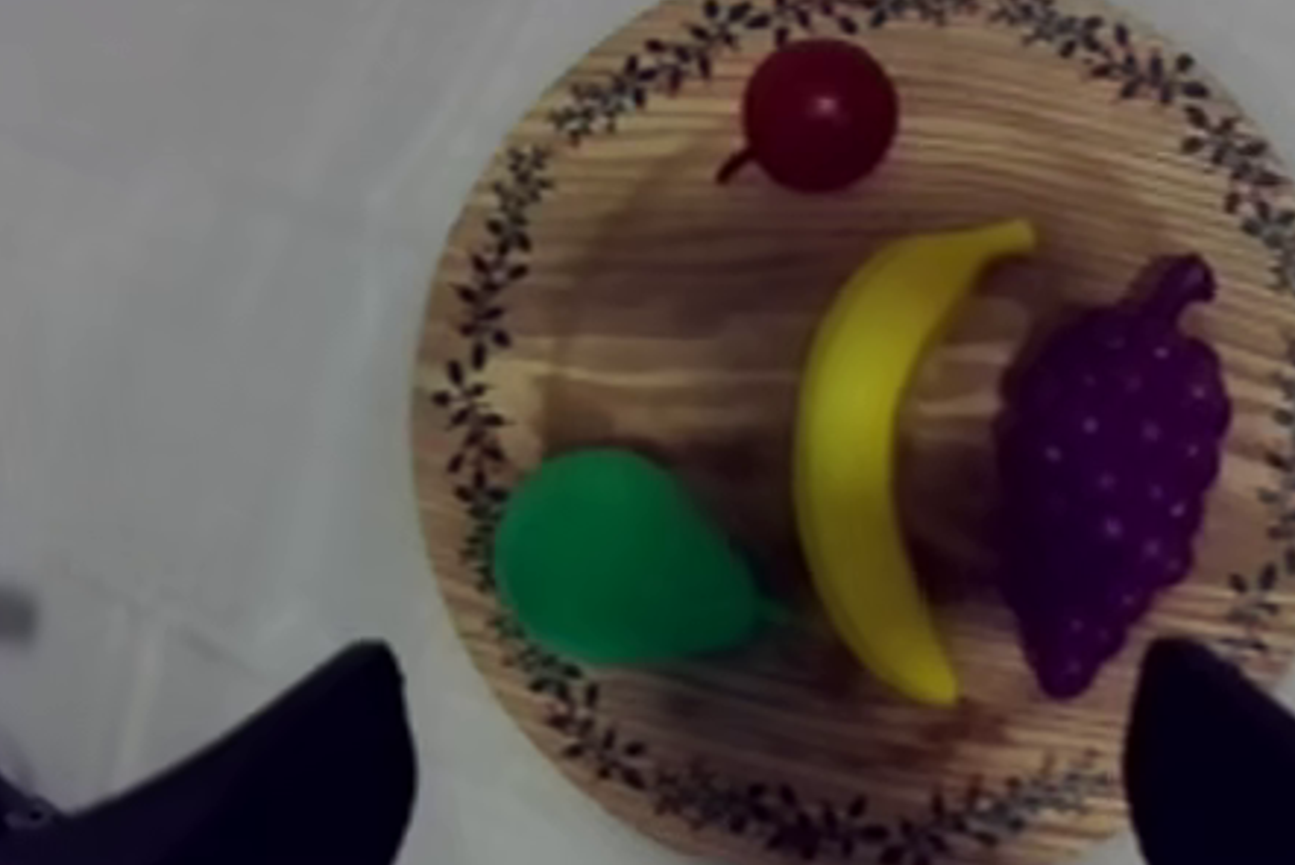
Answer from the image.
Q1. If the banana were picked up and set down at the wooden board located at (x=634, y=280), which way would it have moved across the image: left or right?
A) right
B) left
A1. B

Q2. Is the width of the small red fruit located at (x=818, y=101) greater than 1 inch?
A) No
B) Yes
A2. B

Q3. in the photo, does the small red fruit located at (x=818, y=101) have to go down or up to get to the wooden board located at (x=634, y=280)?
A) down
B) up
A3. A

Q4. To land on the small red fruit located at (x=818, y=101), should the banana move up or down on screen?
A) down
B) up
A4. B

